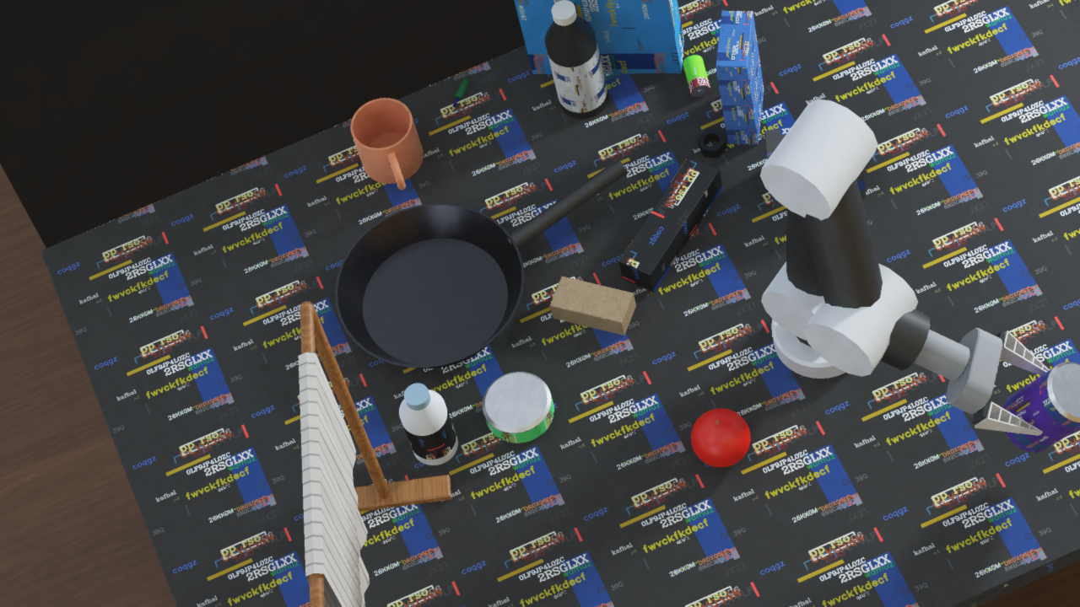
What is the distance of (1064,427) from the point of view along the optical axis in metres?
3.377

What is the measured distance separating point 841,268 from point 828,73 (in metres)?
0.597

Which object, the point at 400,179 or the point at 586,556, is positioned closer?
the point at 586,556

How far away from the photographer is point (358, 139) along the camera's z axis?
3.836m

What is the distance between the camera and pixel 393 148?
3784mm

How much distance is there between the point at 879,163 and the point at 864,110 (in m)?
0.084

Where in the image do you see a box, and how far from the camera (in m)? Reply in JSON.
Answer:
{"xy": [740, 77], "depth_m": 3.669}

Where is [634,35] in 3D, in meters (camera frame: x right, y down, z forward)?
(0.121, -0.343, 3.806)

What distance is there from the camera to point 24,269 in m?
4.804

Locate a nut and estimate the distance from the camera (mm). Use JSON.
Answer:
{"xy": [715, 149], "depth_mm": 3781}

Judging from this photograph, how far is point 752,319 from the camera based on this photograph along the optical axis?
3664 mm

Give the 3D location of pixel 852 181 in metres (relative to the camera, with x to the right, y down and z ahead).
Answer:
(0.344, -0.134, 3.264)

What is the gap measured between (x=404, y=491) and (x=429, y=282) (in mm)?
301

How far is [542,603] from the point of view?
3.508m

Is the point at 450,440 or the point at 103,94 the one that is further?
the point at 103,94

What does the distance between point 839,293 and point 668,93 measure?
0.624 meters

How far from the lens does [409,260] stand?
3777mm

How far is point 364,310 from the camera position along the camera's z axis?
12.299 feet

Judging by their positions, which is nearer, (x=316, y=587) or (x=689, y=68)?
(x=316, y=587)
